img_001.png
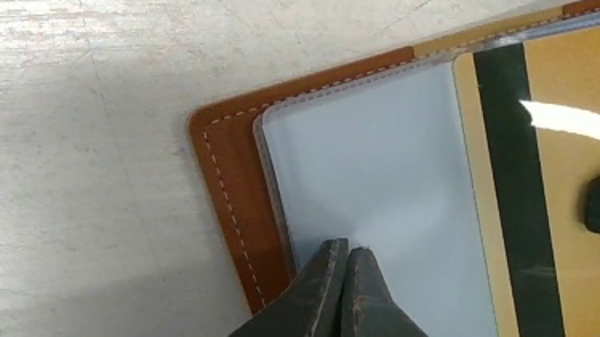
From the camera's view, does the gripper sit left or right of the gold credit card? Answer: left
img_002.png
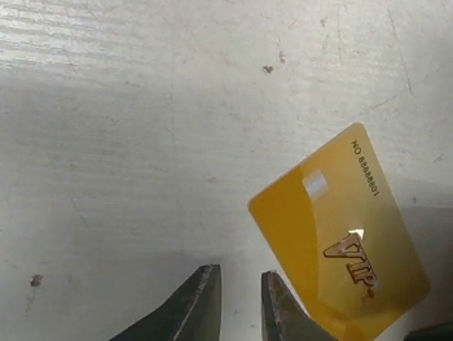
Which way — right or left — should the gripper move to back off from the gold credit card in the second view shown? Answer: left
